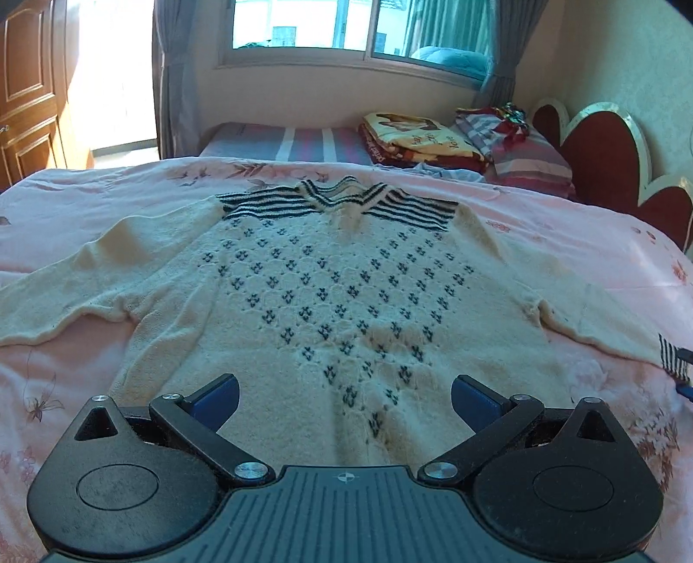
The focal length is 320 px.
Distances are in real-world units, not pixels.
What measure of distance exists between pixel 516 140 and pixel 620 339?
1.240m

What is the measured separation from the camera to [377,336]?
0.261m

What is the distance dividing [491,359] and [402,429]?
10.6 centimetres

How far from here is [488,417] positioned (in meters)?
0.104

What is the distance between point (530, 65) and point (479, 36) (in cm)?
127.6

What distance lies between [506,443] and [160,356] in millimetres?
235

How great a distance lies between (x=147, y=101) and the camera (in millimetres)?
2172

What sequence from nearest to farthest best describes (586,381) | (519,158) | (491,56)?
(586,381) < (519,158) < (491,56)

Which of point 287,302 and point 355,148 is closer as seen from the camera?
point 287,302

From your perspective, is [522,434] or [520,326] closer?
[522,434]

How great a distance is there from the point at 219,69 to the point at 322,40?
2.048 feet

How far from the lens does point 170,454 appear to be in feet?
0.200

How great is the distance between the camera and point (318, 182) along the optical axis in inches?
17.37

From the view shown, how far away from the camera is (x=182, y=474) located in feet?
0.181

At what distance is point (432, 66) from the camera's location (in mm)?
1522

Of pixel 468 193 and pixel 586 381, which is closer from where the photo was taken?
pixel 586 381

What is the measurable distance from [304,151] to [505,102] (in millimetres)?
1301

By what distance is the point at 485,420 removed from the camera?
0.107 meters

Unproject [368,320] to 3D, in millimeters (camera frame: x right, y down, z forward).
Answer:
(19, 17, 271)

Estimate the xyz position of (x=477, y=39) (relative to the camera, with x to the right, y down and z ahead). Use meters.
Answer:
(1.255, -2.503, 2.164)

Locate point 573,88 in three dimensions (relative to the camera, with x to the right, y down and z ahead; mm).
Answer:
(1360, -1263, 1262)

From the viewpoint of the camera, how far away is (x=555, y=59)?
131.8cm

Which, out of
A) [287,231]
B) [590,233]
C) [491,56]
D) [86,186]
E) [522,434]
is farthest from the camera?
[491,56]
